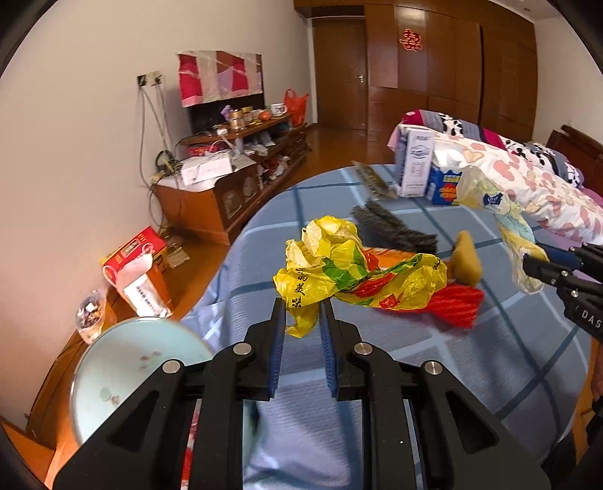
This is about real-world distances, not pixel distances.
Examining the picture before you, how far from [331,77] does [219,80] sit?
2.74m

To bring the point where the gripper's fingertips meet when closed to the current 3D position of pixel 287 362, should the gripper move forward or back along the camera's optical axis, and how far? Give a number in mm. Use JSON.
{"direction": "forward", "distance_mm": 45}

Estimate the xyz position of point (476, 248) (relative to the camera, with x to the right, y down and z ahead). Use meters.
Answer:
(0.259, 0.001, 0.275)

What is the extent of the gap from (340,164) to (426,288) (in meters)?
2.33

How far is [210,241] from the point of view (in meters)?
1.30

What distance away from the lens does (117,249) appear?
89.6cm

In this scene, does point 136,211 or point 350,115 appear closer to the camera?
point 136,211

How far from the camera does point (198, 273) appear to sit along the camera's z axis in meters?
1.12

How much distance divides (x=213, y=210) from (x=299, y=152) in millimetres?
1238

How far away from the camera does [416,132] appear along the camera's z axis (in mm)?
311

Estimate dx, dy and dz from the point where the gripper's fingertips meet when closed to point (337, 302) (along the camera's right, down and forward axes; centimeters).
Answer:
(3.5, 1.9, 9.4)

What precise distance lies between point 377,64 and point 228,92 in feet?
7.61

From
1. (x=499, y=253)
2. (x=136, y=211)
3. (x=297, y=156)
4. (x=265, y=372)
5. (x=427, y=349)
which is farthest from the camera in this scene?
(x=297, y=156)

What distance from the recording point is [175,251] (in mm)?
1234

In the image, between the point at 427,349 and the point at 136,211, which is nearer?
the point at 427,349

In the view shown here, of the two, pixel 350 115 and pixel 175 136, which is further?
pixel 350 115

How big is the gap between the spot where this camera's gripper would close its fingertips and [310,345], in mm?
75

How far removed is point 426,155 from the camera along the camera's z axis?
33.9 cm

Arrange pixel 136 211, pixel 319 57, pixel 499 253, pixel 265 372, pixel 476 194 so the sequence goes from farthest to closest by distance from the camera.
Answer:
pixel 319 57 > pixel 136 211 > pixel 499 253 > pixel 476 194 > pixel 265 372

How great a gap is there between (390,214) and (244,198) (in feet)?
3.83

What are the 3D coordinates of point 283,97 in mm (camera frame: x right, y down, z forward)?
(-236, -1882, 2475)

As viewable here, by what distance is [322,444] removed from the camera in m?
0.12

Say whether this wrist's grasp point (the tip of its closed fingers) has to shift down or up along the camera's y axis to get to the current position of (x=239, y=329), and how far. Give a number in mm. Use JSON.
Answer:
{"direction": "down", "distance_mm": 42}

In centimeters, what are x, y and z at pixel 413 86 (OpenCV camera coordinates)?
(149.2, -217.4, 229.8)

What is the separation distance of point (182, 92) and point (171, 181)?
52.4cm

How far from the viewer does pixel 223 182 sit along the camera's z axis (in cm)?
109.9

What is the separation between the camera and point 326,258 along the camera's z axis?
0.12 meters
